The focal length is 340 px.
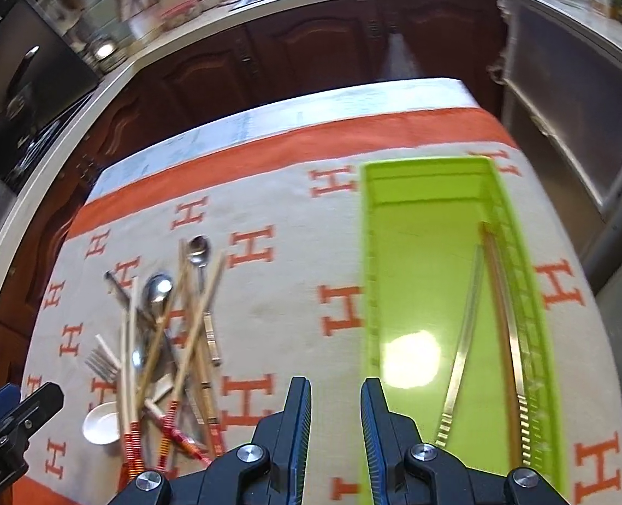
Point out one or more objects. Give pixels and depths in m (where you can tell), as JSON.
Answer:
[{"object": "steel appliance", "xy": [592, 113]}, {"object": "fork", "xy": [104, 362], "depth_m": 0.297}]

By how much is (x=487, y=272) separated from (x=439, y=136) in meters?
0.189

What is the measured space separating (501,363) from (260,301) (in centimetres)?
19.9

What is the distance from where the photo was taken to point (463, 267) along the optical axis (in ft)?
0.815

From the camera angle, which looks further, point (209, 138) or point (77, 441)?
point (209, 138)

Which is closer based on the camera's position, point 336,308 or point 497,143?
point 336,308

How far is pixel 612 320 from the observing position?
0.489 meters

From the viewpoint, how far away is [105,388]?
277 millimetres

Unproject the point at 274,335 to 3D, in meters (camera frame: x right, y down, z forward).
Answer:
(-0.030, 0.066, 0.262)

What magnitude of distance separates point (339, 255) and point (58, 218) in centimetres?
61.5

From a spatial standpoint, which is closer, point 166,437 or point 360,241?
point 166,437

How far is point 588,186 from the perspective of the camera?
50.2cm

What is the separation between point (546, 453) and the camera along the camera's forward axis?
0.132m

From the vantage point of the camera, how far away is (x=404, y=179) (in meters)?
0.286

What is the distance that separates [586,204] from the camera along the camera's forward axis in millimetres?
552

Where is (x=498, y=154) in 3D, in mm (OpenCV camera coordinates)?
(201, -115, 316)

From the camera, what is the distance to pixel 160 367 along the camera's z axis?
26.9 cm

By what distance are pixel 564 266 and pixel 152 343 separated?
1.204 ft
